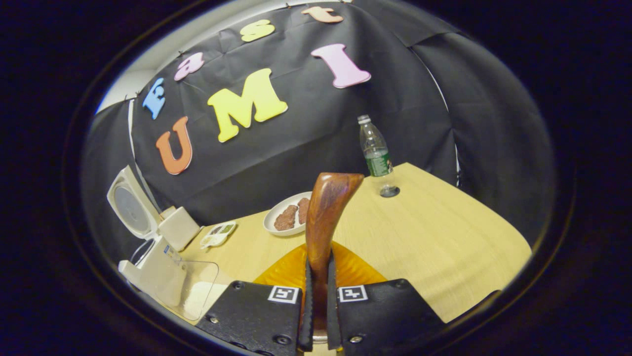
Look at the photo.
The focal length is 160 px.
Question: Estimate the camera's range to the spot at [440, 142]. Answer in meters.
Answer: 0.600 m

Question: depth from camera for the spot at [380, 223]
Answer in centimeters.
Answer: 31.5 cm

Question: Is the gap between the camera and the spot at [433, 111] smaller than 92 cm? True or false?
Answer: True

